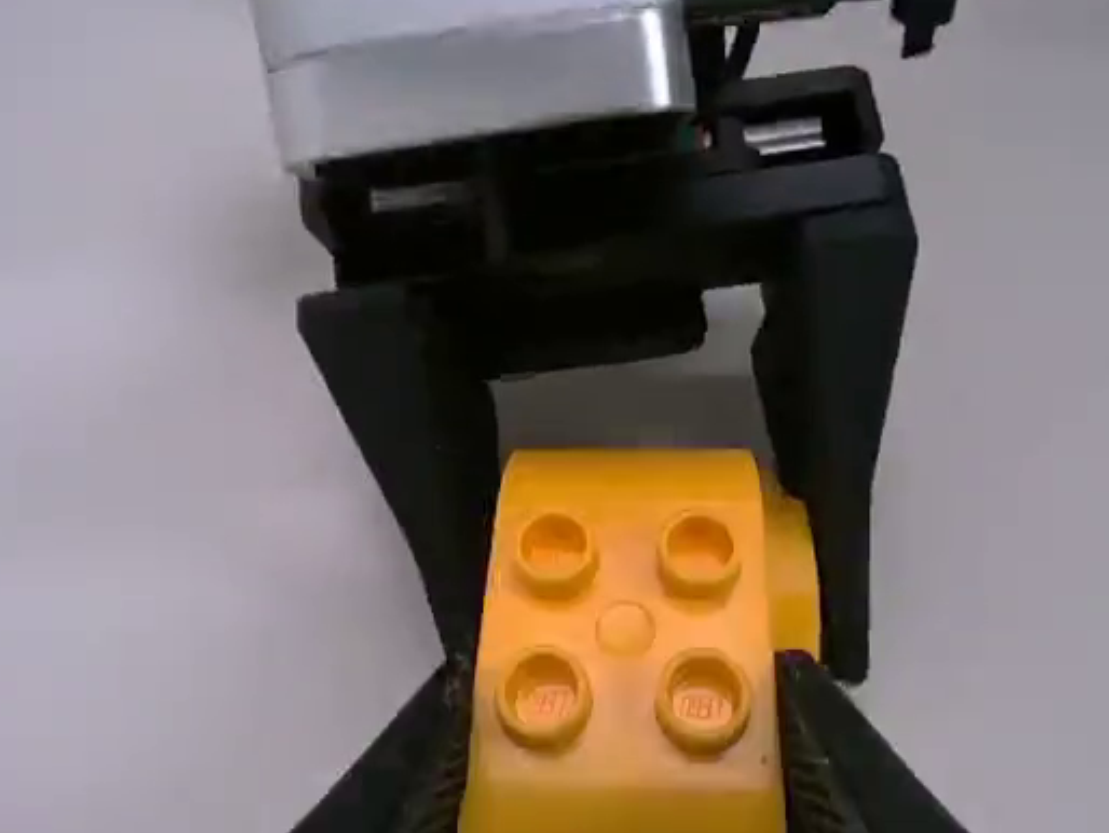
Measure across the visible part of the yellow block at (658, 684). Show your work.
Real size ≈ 3.1 cm
Opposite edges: (476, 665), (773, 696)
Apparent size = √((773 − 476)² + (696 − 665)²) = 299 px
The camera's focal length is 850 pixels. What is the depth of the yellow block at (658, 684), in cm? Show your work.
Distance from the camera = focal length × real size / apparent size = 850 × 3.1 / 299 = 8.8 cm
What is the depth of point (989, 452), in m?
0.193
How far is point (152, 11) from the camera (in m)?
0.375
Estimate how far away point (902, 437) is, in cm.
19.7
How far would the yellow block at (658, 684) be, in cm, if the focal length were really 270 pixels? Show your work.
Distance from the camera = focal length × real size / apparent size = 270 × 3.1 / 299 = 2.8 cm
